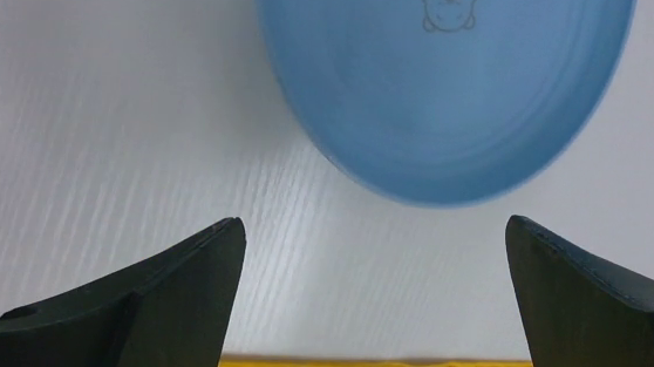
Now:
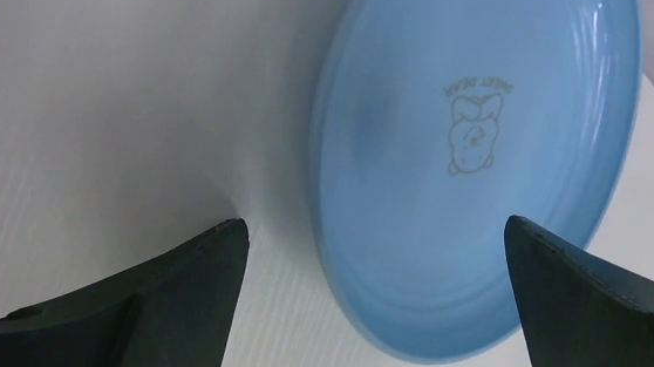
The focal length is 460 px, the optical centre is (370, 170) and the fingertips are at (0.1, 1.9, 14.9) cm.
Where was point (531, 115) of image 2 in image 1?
out of view
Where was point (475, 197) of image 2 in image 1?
[459, 57]
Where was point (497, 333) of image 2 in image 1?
[511, 181]
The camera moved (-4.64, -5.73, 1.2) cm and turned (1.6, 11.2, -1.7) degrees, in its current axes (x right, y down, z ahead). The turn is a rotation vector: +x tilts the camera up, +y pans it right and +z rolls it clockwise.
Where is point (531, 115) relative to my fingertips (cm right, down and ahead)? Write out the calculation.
Same point in image 1: out of view, so can't triangulate
Estimated depth ≈ 21.3 cm
Right of the camera = (x − centre x) × depth / focal length = (531 − 370) × 21.3 / 460 = 7.5 cm
Down from the camera = (y − centre y) × depth / focal length = (115 − 170) × 21.3 / 460 = -2.5 cm
From the fingertips = (right, down, depth) − fingertips = (7.5, -2.5, 21.3) − (0.1, 1.9, 14.9) = (7.4, -4.4, 6.4) cm
Between the fingers? no
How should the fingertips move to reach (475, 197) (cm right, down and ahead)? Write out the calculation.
Same point in image 1: (459, 57)
Lens distortion: small
With the camera's turn undone = (459, 57) rotated by (-1.6, -11.2, 1.7) degrees = (371, 74)
Parallax in y = 74 − 197 = -123 px
Pixels from centre = 74 − 170 = -96 px
Depth = (focal length × move down − pixels from centre × move ahead) / parallax = (460 × (-5.73) − (-96) × 1.2) / (-123) = (-2635.8 − (-115.2)) / (-123) = -2520.6 / (-123) = 20.5 cm
Right of the camera = (x − centre x) × depth / focal length = (475 − 370) × 20.5 / 460 = 4.7 cm
Down from the camera = (y − centre y) × depth / focal length = (197 − 170) × 20.5 / 460 = 1.2 cm
From the fingertips = (right, down, depth) − fingertips = (4.7, 1.2, 20.5) − (0.1, 1.9, 14.9) = (4.6, -0.7, 5.6) cm
Between the fingers? no
